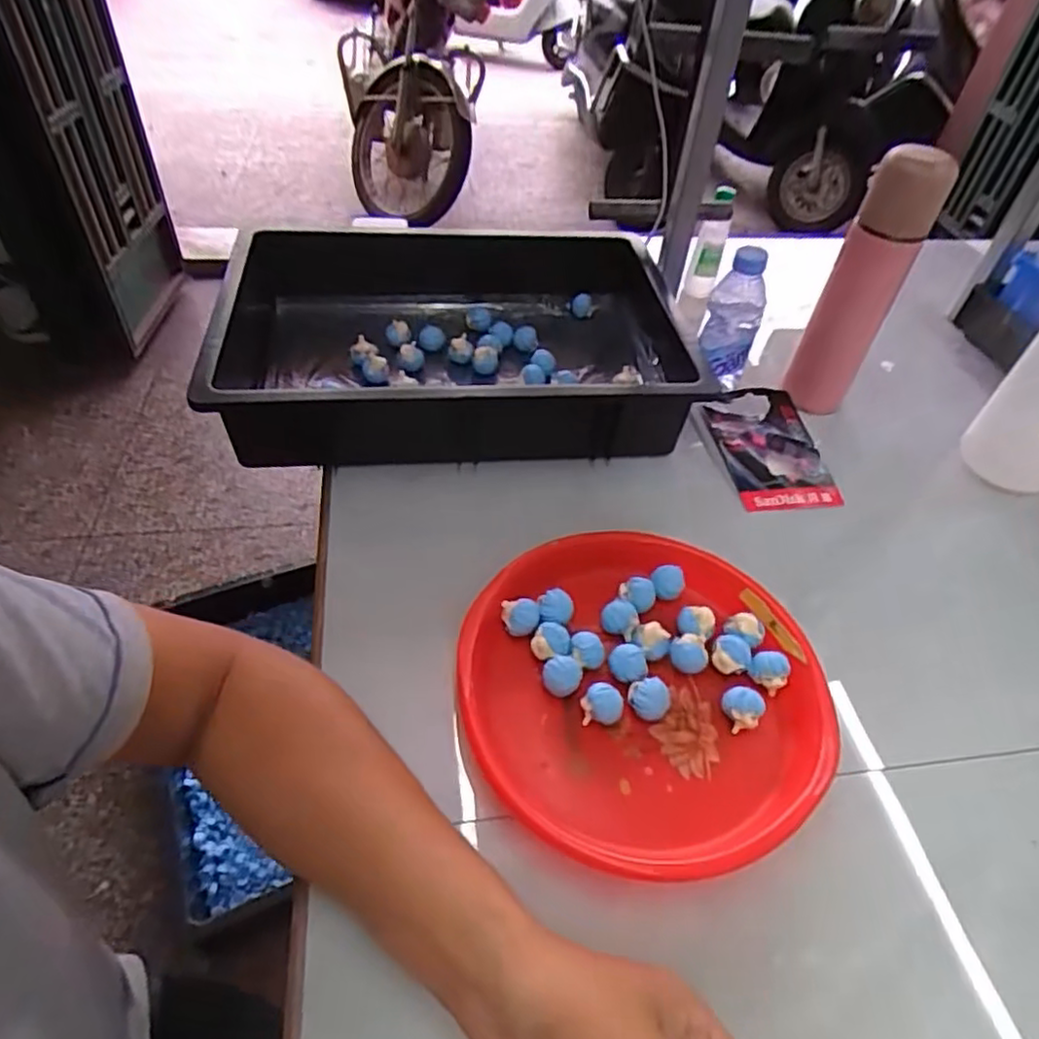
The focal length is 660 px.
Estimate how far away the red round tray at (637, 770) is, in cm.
47.1
